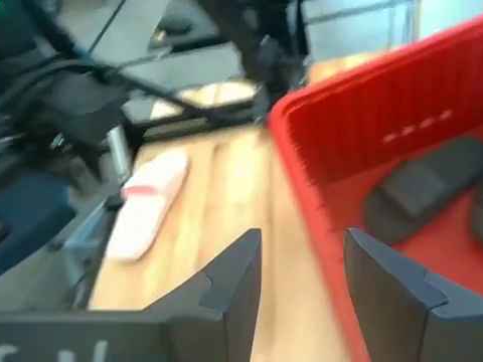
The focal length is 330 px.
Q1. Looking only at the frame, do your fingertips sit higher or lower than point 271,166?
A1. lower

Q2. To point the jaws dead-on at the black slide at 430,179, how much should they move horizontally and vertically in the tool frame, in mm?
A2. right: 215 mm; down: 106 mm

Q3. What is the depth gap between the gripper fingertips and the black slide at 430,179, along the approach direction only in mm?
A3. 350 mm

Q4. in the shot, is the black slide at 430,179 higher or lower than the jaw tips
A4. higher

